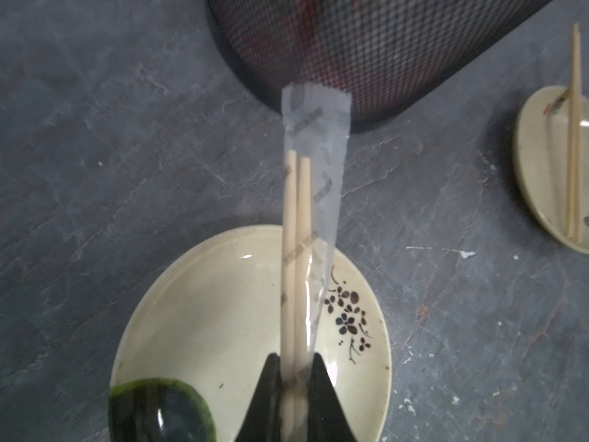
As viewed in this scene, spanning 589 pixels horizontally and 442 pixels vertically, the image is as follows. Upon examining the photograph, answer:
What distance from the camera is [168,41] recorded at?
0.541 feet

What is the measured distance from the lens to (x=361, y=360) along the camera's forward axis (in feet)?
0.519

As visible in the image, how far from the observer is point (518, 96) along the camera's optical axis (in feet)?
0.836

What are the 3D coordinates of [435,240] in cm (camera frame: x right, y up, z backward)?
(11.3, -1.5, -20.0)

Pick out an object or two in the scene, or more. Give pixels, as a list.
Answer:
- mesh bin (381, 50)
- clear sleeve (317, 125)

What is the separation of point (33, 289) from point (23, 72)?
0.376 feet

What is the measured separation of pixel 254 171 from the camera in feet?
0.550

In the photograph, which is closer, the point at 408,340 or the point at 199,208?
the point at 199,208

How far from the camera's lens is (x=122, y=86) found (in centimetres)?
15.3

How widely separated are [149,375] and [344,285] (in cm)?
11.7

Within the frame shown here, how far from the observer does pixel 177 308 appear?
5.16 inches

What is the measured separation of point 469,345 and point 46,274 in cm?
28.3

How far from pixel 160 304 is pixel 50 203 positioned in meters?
0.082

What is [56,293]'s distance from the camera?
128 millimetres

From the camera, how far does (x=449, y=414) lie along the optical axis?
17.9 cm

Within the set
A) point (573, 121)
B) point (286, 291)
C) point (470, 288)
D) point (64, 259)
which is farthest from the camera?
point (573, 121)

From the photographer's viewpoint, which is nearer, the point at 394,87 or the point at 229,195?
the point at 394,87

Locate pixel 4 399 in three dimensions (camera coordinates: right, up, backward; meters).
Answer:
(-0.140, -0.081, -0.116)
